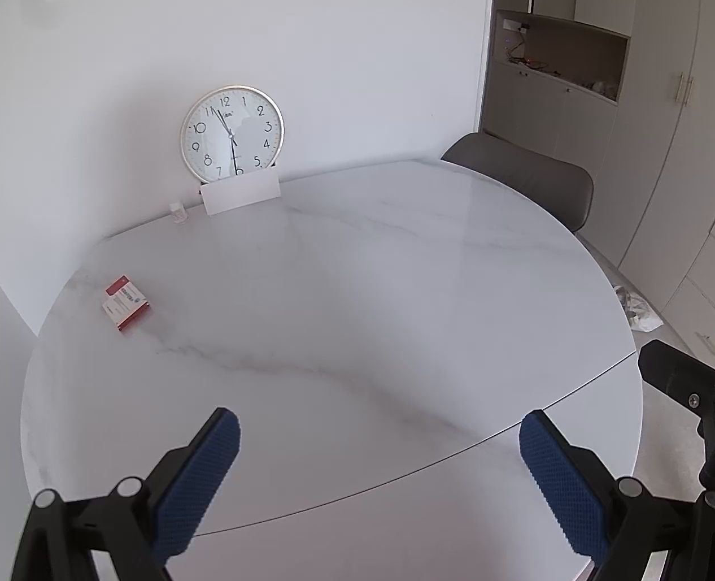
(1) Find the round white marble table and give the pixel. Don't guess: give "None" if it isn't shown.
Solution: (362, 315)
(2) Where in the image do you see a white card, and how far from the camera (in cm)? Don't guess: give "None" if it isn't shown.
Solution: (241, 194), 69.6 centimeters
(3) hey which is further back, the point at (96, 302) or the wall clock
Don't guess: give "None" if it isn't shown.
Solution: The wall clock
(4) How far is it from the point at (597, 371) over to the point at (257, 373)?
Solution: ~49.1 centimeters
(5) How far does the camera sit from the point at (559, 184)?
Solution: ~77.5 centimeters
